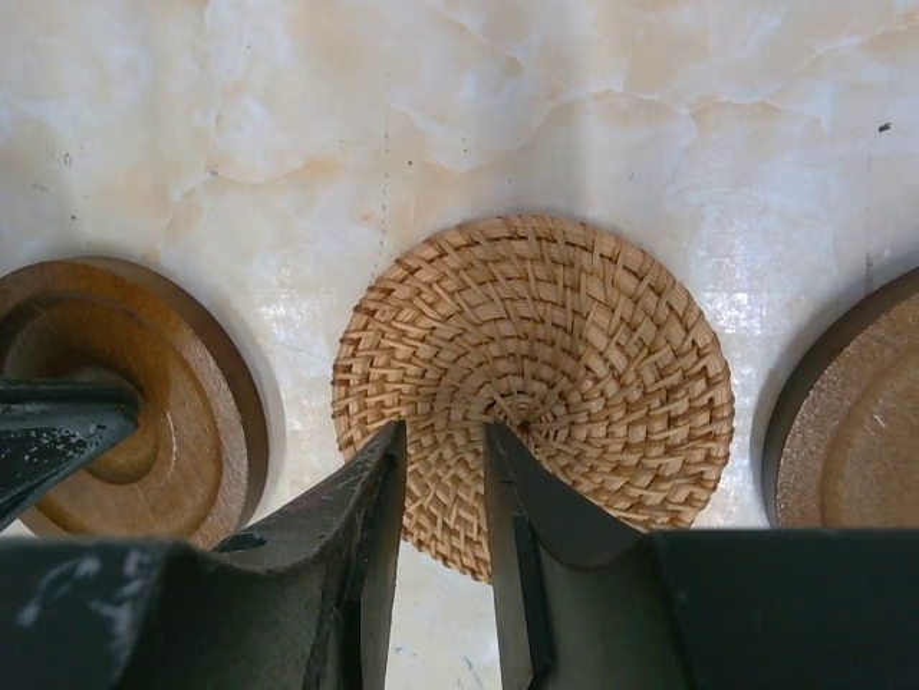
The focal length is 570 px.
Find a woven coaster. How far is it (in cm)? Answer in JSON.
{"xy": [536, 388], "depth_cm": 14.8}
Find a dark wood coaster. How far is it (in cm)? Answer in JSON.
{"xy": [158, 388], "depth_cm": 17.1}
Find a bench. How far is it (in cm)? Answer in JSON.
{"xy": [431, 115], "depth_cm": 13.9}
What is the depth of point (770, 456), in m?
0.14
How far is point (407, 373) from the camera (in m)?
0.15
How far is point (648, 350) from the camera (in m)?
0.14
